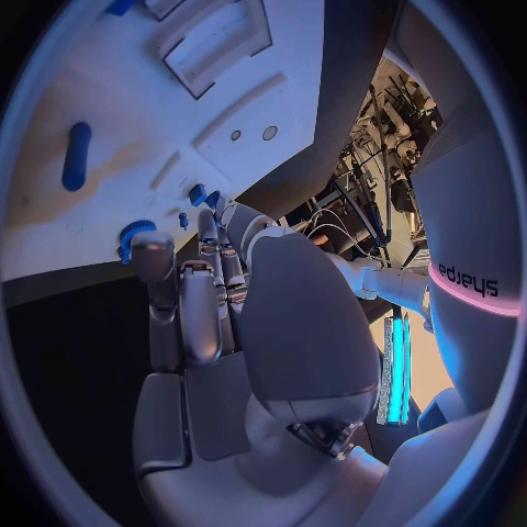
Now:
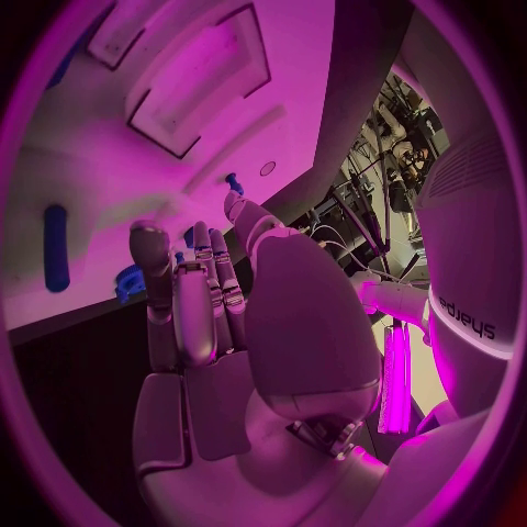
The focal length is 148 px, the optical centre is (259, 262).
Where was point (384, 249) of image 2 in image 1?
[385, 240]
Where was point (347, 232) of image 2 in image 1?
[349, 224]
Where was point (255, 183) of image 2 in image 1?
[258, 147]
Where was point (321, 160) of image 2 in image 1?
[321, 139]
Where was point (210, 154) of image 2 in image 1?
[219, 108]
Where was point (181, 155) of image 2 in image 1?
[197, 96]
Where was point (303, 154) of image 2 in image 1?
[303, 126]
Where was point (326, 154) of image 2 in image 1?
[326, 132]
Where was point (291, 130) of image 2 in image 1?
[291, 98]
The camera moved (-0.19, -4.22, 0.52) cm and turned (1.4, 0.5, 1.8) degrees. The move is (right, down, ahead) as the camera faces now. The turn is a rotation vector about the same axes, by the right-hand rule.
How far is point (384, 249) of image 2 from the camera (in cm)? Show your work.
Same point in image 1: (385, 240)
Lens distortion: too large to triangulate
Depth by eye ≈ 56.5 cm
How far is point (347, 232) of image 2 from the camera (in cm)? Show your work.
Same point in image 1: (349, 224)
Lens distortion: too large to triangulate
Depth by eye ≈ 134.3 cm
